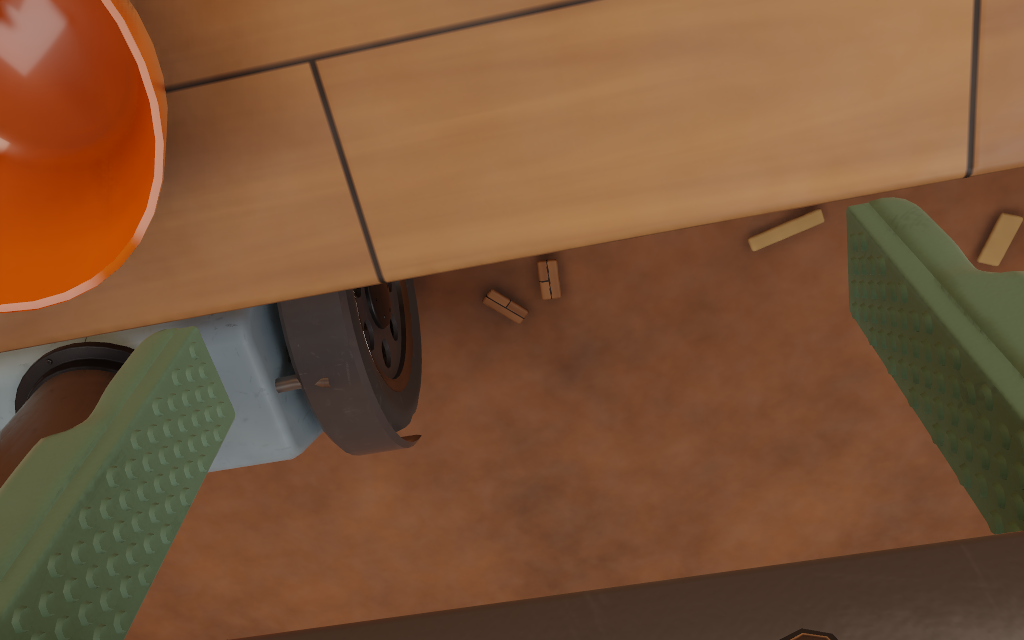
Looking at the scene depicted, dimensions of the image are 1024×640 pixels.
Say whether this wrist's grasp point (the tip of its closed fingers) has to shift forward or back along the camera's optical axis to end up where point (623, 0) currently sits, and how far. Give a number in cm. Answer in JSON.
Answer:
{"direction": "forward", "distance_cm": 13.8}

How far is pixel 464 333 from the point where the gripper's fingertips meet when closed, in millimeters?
1132

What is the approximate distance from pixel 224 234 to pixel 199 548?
4.294 ft

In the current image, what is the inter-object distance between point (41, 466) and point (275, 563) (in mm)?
1487

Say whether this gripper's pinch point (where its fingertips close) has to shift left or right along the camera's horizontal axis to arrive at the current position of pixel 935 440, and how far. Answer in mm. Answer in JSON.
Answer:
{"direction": "right", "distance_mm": 54}

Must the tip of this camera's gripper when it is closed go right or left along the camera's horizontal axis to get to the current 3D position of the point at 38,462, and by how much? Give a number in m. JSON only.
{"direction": "left", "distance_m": 0.067}

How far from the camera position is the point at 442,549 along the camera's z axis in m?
1.49

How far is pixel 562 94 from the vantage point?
0.31 metres

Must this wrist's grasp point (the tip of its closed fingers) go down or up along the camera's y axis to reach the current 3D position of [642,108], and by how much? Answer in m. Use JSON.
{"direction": "up", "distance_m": 0.073}

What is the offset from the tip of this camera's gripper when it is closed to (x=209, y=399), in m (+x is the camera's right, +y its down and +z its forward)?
(-0.054, 0.014, 0.001)

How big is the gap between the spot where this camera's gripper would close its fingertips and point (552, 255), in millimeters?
1070

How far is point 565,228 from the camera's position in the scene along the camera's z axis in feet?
1.09

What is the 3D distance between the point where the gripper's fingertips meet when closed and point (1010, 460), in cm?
7.9

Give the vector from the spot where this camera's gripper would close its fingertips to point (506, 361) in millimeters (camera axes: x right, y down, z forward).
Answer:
(-9, 62, 1151)

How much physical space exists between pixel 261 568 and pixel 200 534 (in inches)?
4.71

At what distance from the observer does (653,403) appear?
4.380ft

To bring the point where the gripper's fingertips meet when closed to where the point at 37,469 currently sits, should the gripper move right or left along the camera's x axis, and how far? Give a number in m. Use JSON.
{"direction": "left", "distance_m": 0.066}

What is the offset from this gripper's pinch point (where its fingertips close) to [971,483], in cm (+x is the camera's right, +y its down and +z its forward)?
(5.5, 2.0, -4.5)

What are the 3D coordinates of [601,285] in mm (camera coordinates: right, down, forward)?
(125, -48, 1239)

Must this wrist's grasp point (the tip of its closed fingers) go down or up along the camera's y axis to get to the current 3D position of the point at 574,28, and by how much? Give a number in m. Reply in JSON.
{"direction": "up", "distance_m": 0.097}
